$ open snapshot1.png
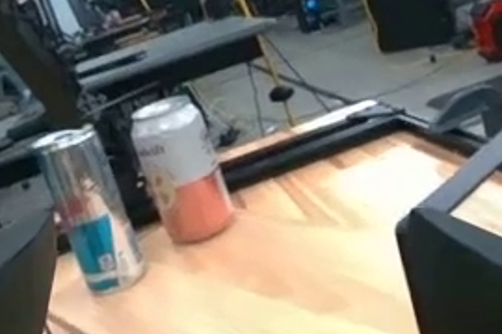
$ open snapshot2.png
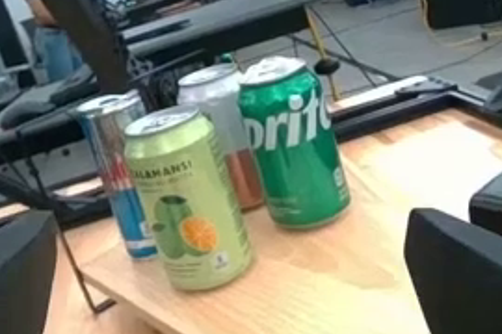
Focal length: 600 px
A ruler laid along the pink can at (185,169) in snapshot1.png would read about 5.2 in.
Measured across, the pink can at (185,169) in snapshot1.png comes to 2.6 in.
